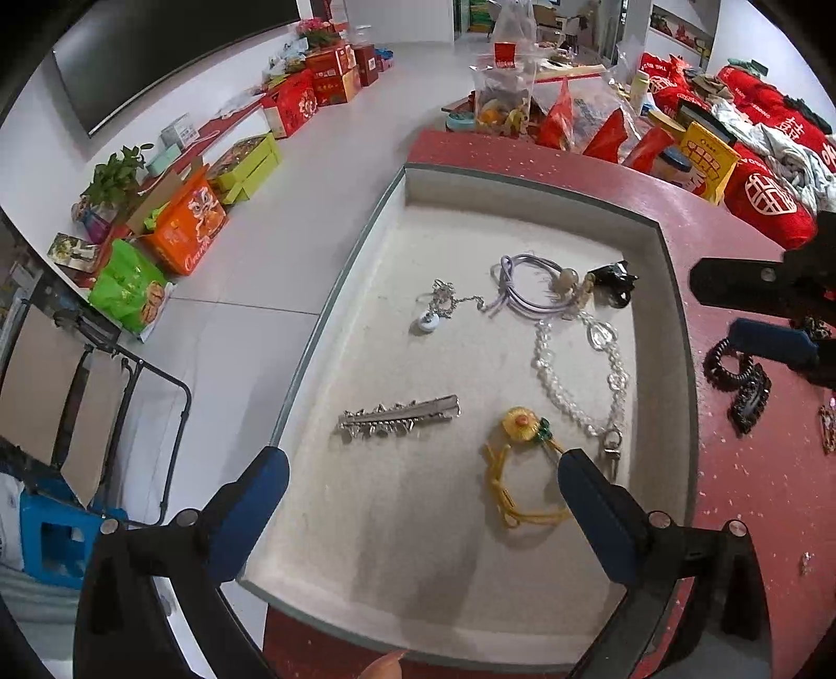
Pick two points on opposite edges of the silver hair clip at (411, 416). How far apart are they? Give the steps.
True size ≈ 6.6 cm
Opposite edges: (337, 426), (460, 410)
Size in the image = √((460 - 337)² + (426 - 410)²) = 124 px
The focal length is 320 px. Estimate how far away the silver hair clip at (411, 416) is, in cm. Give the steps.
Distance = focal length · true size / size in the image = 320 · 6.6 / 124 = 17.0 cm
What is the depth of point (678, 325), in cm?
15.5
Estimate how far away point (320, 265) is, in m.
0.966
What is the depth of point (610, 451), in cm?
15.0
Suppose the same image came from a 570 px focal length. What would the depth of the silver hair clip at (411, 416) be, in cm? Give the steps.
Distance = focal length · true size / size in the image = 570 · 6.6 / 124 = 30.3 cm
